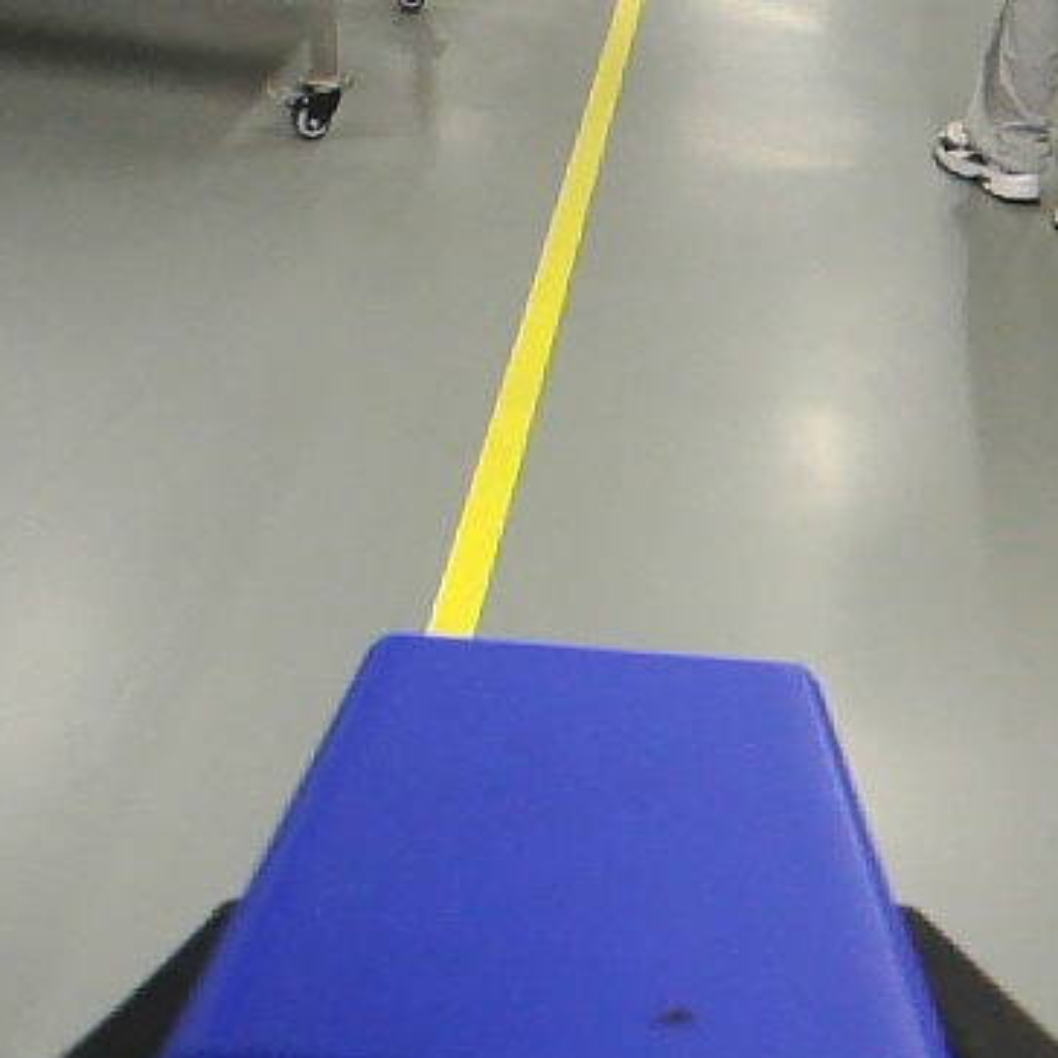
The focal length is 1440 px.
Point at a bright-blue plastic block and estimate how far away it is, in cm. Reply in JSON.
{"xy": [562, 876], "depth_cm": 9.9}
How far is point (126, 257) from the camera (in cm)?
229.4
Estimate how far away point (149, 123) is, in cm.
268.0
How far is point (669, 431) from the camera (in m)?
2.013
